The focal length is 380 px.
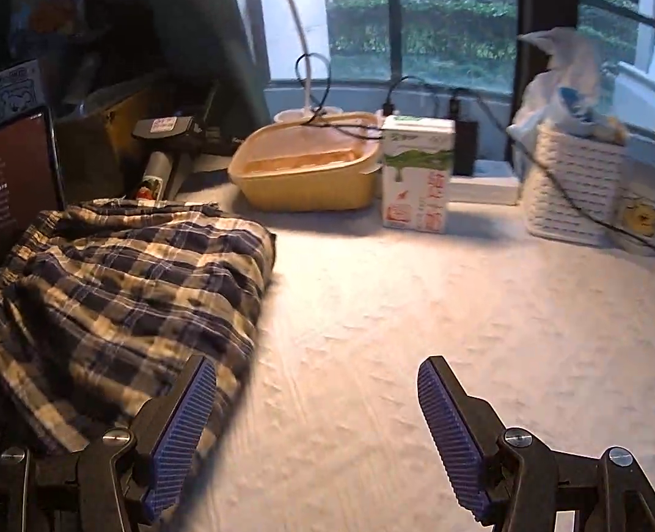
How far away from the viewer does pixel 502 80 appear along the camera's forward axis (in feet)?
5.54

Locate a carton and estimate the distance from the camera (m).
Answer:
(418, 179), 0.341 m

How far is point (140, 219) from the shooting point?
1.008 ft

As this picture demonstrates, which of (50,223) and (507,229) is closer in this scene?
(50,223)

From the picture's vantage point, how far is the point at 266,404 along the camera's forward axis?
232 millimetres

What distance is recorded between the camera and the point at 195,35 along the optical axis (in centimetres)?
38.0

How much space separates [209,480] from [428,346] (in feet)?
0.57

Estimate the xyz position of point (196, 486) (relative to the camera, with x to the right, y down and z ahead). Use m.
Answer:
(-0.077, 0.131, 0.186)

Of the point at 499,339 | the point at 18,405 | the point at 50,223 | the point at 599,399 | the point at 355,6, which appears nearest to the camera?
the point at 18,405

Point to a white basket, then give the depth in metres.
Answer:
(571, 190), 0.307 metres

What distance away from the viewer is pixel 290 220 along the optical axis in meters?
0.40

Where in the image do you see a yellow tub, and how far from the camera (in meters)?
(308,173), 0.351 meters

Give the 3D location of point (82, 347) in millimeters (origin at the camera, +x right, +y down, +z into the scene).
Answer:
(-157, 52, 202)

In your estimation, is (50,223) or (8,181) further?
(8,181)

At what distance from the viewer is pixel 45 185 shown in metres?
0.36

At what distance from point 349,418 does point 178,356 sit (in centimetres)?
11.2

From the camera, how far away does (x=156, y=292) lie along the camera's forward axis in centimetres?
24.5

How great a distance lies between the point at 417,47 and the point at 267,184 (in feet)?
5.91

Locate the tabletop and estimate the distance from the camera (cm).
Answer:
[442,337], 26.6 cm

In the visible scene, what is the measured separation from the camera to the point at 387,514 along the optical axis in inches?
6.76

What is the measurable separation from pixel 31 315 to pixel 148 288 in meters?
0.10
